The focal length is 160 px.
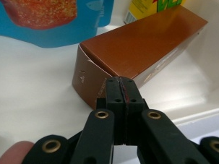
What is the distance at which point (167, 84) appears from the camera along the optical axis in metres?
0.196

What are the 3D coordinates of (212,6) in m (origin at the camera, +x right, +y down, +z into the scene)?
(0.136, -0.100, 0.212)

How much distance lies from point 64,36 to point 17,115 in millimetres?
97

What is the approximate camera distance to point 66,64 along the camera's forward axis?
0.171 metres

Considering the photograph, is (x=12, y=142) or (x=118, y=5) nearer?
(x=12, y=142)

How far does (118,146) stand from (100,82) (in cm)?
5.8

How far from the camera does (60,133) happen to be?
0.406 feet

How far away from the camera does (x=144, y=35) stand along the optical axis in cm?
14.9

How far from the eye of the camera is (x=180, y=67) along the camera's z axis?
0.739 ft

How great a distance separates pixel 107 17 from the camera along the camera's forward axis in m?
0.218

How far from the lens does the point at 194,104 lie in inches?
7.45

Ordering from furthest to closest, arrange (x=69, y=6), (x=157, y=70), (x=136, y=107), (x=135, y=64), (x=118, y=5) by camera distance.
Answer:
1. (x=118, y=5)
2. (x=157, y=70)
3. (x=69, y=6)
4. (x=135, y=64)
5. (x=136, y=107)

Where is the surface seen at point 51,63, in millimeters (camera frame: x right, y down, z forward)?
(-63, -20, 166)

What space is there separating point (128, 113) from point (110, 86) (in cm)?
2.0

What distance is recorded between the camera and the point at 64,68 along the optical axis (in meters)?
0.167

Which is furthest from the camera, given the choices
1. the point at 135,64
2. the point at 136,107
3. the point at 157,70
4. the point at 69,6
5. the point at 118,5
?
the point at 118,5

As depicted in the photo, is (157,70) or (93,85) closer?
(93,85)

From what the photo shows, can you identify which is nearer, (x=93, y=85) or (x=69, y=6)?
(x=93, y=85)

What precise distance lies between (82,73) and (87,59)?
0.019m

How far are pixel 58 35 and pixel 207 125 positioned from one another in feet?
0.628

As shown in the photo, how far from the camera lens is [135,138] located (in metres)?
0.078

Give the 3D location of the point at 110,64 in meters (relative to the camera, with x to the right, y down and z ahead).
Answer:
(0.000, -0.011, 0.101)

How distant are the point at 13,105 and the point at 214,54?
0.798 feet
